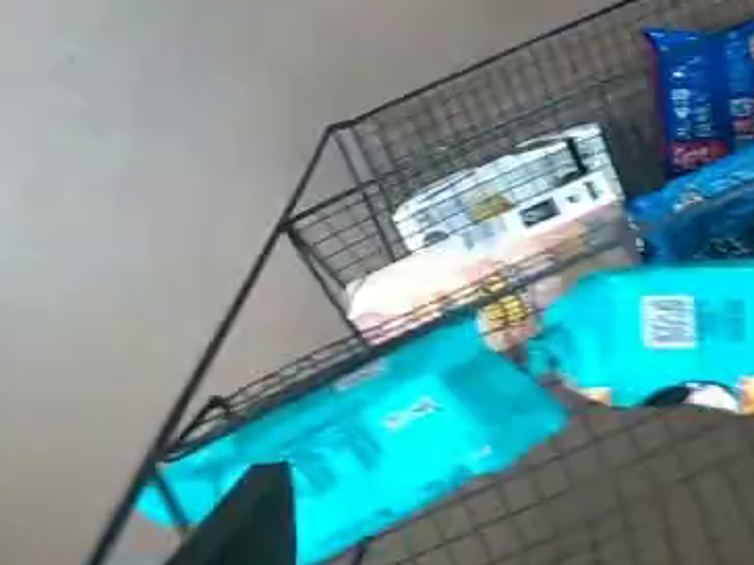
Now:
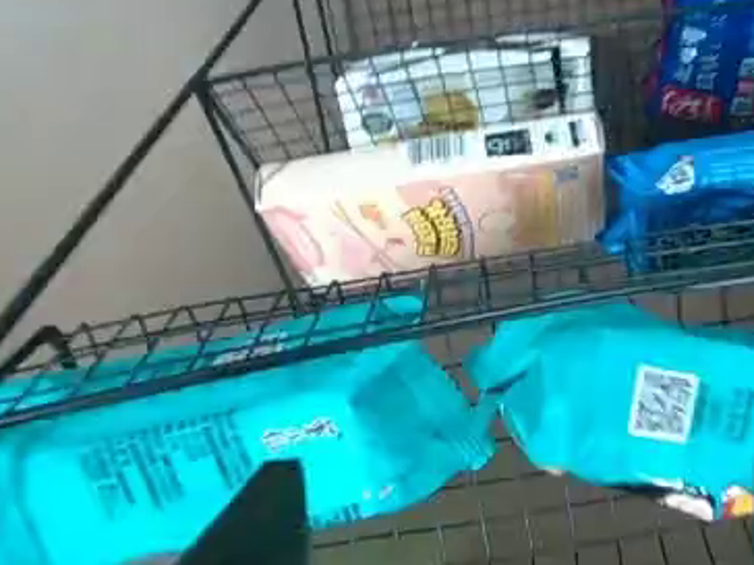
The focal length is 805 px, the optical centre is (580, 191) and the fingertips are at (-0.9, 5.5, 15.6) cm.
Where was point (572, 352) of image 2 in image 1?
[587, 298]
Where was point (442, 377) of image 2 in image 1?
[511, 368]
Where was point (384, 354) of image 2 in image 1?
[460, 349]
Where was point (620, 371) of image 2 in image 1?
[628, 304]
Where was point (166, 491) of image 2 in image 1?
[322, 482]
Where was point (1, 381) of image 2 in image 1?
[193, 430]
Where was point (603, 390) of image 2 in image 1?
[618, 319]
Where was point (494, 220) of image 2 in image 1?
[545, 281]
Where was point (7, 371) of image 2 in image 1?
[195, 425]
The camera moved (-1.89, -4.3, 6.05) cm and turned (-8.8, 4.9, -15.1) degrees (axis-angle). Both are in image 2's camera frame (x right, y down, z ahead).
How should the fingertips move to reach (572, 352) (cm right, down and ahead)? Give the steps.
Match in image 1: (587, 298)
Lens distortion: small
With the camera's turn undone = (587, 298) rotated by (8.8, -4.9, 15.1) degrees = (507, 164)
Shift in y = 164 - 352 = -188 px
Pixels from centre = 164 - 191 = -27 px
Depth = (focal length * move down - pixels from centre * move ahead) / shift = (805 * (-4.3) - (-27) * 6.05) / (-188) = (-3461.5 - (-163.35)) / (-188) = -3298.15 / (-188) = 17.5 cm
Right of the camera = (x - centre x) * depth / focal length = (572 - 580) * 17.5 / 805 = -0.2 cm
Down from the camera = (y - centre y) * depth / focal length = (352 - 191) * 17.5 / 805 = 3.5 cm
From the fingertips = (right, down, depth) - fingertips = (-0.2, 3.5, 17.5) - (-0.9, 5.5, 15.6) = (0.7, -2.0, 1.9) cm
Between the fingers? no
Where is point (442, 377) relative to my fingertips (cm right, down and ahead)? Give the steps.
Match in image 1: (511, 368)
Lens distortion: small
With the camera's turn undone = (511, 368) rotated by (8.8, -4.9, 15.1) degrees = (416, 212)
Shift in y = 212 - 377 = -165 px
Pixels from centre = 212 - 191 = 21 px
Depth = (focal length * move down - pixels from centre * move ahead) / shift = (805 * (-4.3) - 21 * 6.05) / (-165) = (-3461.5 - 127.05) / (-165) = -3588.55 / (-165) = 21.7 cm
Right of the camera = (x - centre x) * depth / focal length = (442 - 580) * 21.7 / 805 = -3.7 cm
Down from the camera = (y - centre y) * depth / focal length = (377 - 191) * 21.7 / 805 = 5.0 cm
From the fingertips = (right, down, depth) - fingertips = (-3.7, 5.0, 21.7) - (-0.9, 5.5, 15.6) = (-2.8, -0.5, 6.1) cm
Between the fingers? no
